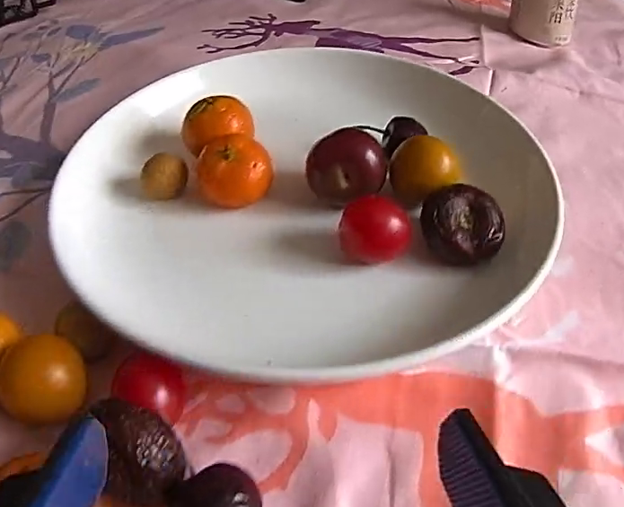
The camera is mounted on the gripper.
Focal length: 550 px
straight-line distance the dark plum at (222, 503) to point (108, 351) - 9.0 cm
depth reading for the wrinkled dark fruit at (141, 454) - 16.1 cm
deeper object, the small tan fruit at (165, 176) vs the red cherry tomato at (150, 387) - The small tan fruit
